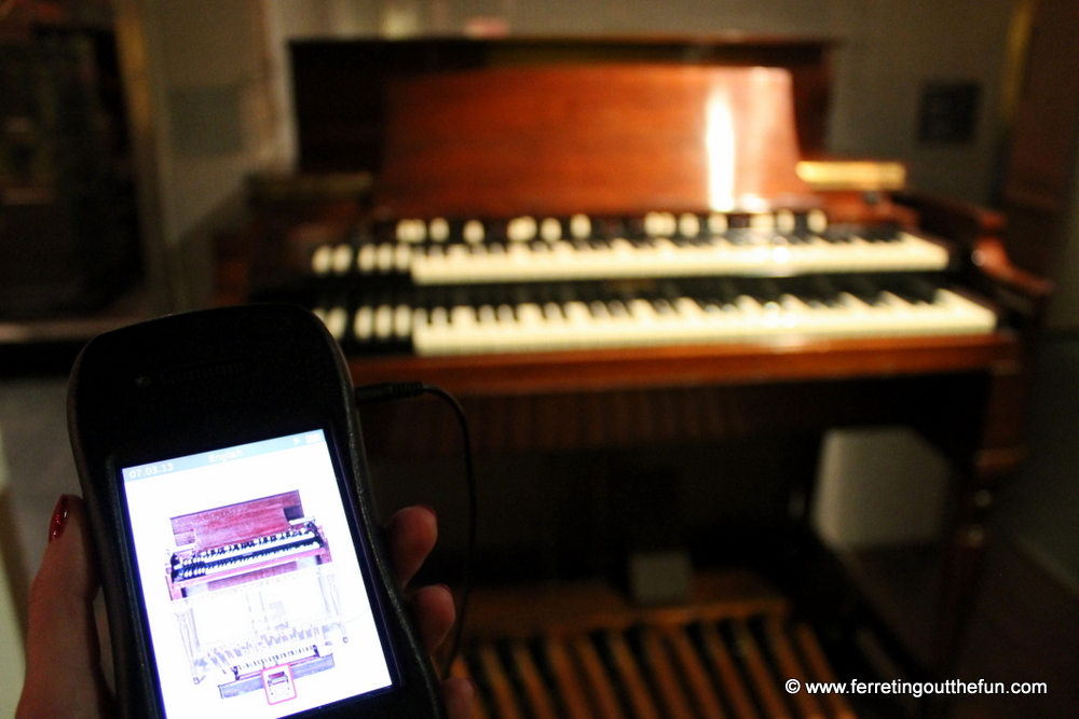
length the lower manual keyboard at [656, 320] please Around 1.0 m, longest side.
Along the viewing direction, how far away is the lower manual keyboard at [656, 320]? Around 1.6 m.
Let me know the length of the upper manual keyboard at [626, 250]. Approximately 1.0 m.
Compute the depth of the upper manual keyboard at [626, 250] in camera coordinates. The depth is 1.7 m.
